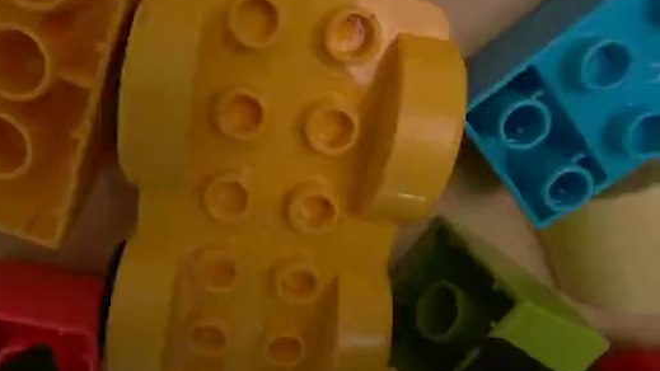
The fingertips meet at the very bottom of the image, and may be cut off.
Input: Do you need to move left to be aligned with the orange-yellow block @ (13, 56)?
Options: No | Yes
Output: Yes
Input: The distance from the gripper fingertips to the yellow car-shaped block @ (263, 184) is what?
Options: 7.6 centimetres | 11.1 centimetres | 3.6 centimetres | 5.2 centimetres
Output: 3.6 centimetres
Input: Teleop check: in the wrist view, should I jog up or down to line up with the orange-yellow block @ (13, 56), and how far?
Options: 5.5 centimetres down | 5.5 centimetres up
Output: 5.5 centimetres up
Input: Tell me the along-axis distance from the gripper's tips to the orange-yellow block @ (13, 56). (Unit: centimeters)
Output: 2.0 centimetres
